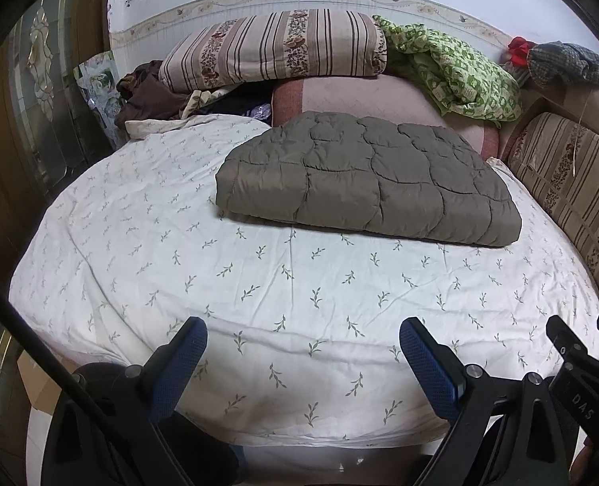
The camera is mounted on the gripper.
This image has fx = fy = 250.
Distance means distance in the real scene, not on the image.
Pixel column 387, row 204 is how far from pixel column 351, row 294? -> 5.1 inches.
Find a leaf-print bedsheet. Give the pixel, then the depth in inches. -> column 306, row 302, 10.4 inches
Where in the image do you see a pink bolster, and how far from the camera (in inches)? -> column 385, row 103, 24.7 inches
Which of pixel column 274, row 42 and the grey-brown quilted garment seen at column 365, row 187 is at the greater distance from the camera? -> Pixel column 274, row 42.
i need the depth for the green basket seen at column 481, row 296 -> Green basket not found.
